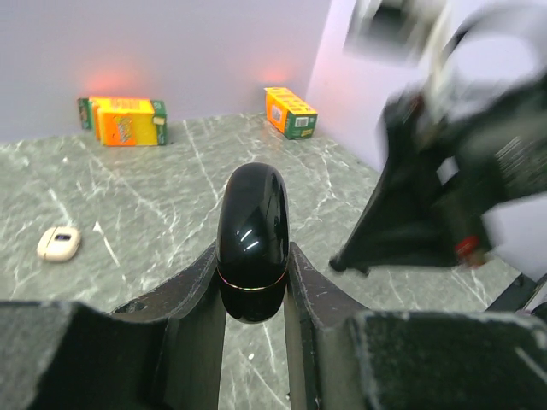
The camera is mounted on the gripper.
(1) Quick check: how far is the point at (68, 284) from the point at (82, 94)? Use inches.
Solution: around 16.1 inches
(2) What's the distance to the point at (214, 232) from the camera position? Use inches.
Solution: around 21.1 inches
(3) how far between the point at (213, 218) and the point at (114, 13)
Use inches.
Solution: around 16.1 inches
